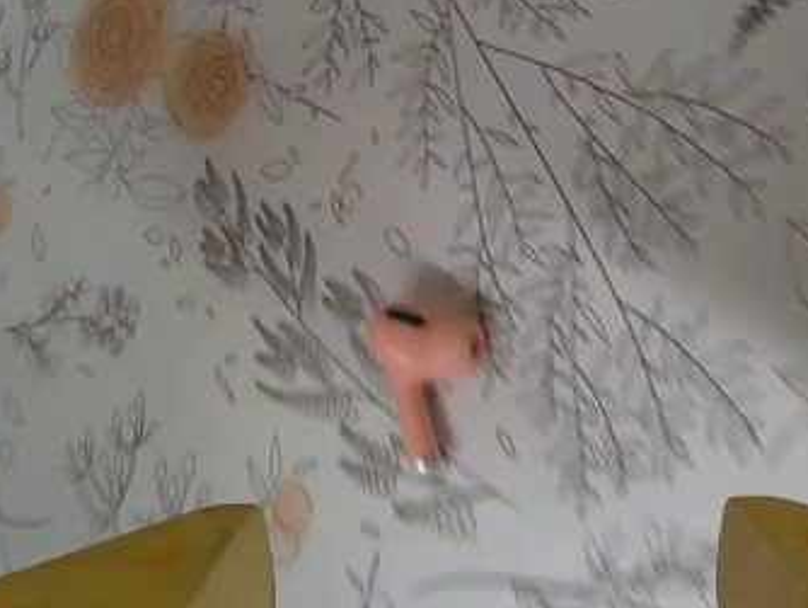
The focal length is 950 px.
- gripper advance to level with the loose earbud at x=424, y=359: 7.8 cm
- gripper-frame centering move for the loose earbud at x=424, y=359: 1.2 cm left, then 3.4 cm down
